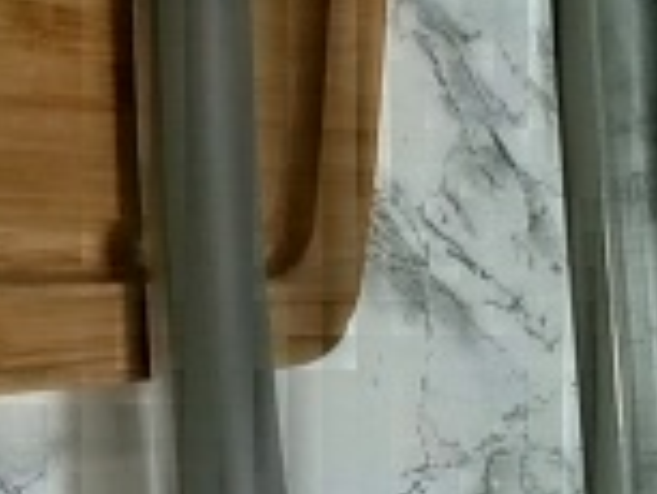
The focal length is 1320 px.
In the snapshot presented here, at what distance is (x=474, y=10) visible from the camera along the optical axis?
0.978ft

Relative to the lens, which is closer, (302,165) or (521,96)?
(302,165)

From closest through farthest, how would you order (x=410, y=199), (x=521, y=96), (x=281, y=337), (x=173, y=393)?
(x=173, y=393)
(x=281, y=337)
(x=410, y=199)
(x=521, y=96)

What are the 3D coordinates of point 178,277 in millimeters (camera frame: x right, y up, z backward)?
(-21, -4, -183)

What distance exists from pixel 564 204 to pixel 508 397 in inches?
1.98

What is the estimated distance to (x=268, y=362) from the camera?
0.187 metres

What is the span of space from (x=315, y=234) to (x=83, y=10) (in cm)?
5.8

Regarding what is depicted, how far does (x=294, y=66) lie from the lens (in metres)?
0.222

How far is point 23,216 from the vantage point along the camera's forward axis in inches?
7.00

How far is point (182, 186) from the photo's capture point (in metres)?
0.183

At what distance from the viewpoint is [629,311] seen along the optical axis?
1.072 feet

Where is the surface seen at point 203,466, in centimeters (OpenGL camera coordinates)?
(-1.7, -3.0, -18.1)

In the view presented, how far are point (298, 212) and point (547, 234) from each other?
0.358 feet

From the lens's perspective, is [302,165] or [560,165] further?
[560,165]

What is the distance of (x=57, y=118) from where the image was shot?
7.20 inches

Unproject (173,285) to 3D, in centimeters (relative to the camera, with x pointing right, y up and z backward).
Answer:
(-2.1, -0.5, -18.3)

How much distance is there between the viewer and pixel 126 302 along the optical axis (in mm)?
189

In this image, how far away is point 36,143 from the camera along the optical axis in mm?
180

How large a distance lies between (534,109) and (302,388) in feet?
0.333

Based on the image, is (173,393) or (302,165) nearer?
(173,393)

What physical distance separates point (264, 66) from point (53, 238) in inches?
2.11

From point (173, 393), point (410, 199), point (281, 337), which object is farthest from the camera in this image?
point (410, 199)

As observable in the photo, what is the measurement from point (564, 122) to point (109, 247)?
16.1 centimetres
